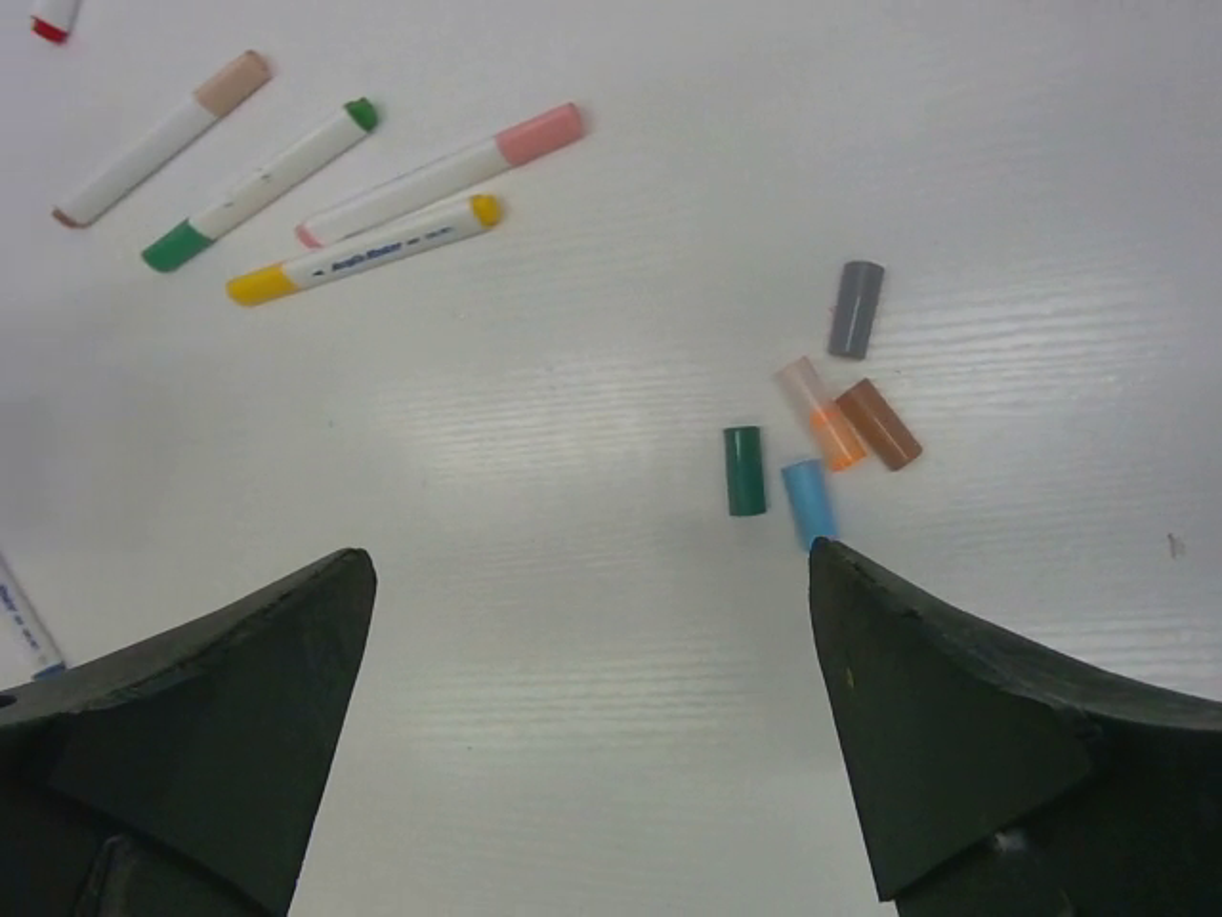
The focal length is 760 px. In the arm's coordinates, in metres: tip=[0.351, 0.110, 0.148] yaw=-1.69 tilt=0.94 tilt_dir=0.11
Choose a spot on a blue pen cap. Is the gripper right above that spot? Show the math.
Blue pen cap: at (804, 478)
Spot straight below the gripper: (702, 528)
Error right in the picture ≈ 0.035 m
Error up in the picture ≈ 0.017 m
Picture right, in the arm's axes = (cos(yaw), sin(yaw)) = (cos(-1.69), sin(-1.69)) = (-0.119, -0.993)
Picture up, in the arm's axes = (-sin(yaw), cos(yaw)) = (0.993, -0.119)
Move = error right × picture right + error up × picture up = 0.035 × (-0.119, -0.993) + 0.017 × (0.993, -0.119) = (0.013, -0.037) m
Goal = tip + move = (0.351, 0.110) + (0.013, -0.037) = (0.364, 0.073) m
Distance to move = √(0.013² + (-0.037)²) = 0.039 m
Lined up (within 0.02 m)? 0.039 ≥ 0.02, so no
